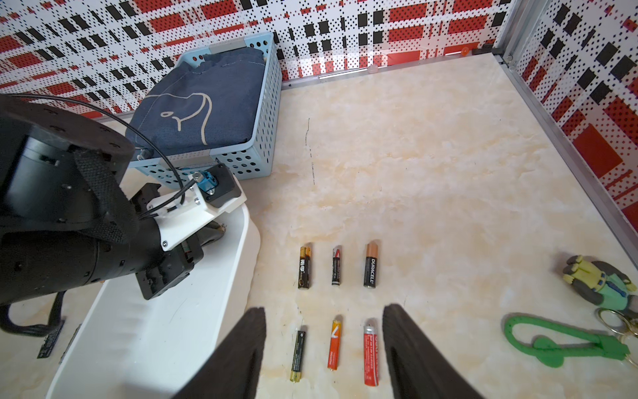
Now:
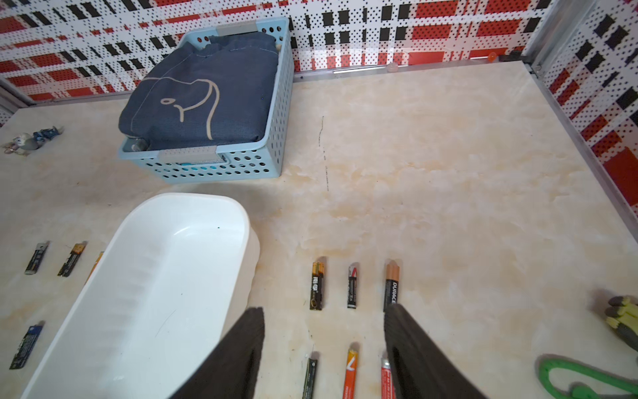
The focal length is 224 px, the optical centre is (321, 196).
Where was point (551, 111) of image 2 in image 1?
[518, 96]
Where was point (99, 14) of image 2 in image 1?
[105, 44]
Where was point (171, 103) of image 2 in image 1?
[170, 116]
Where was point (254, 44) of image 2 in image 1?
[243, 58]
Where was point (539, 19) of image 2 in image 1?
[505, 13]
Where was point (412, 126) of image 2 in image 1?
[390, 120]
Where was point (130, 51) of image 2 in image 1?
[133, 74]
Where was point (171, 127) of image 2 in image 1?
[170, 136]
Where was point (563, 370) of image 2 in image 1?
[525, 325]
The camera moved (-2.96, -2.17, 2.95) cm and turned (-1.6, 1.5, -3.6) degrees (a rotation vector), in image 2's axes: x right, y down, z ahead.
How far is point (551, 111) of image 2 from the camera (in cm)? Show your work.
In image 1: (518, 96)
Lens distortion: small, but non-square pixels can throw off triangulation
Depth ~ 34.9 cm
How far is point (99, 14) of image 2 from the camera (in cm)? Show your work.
In image 1: (105, 44)
Lens distortion: small, but non-square pixels can throw off triangulation
Depth ~ 43.4 cm
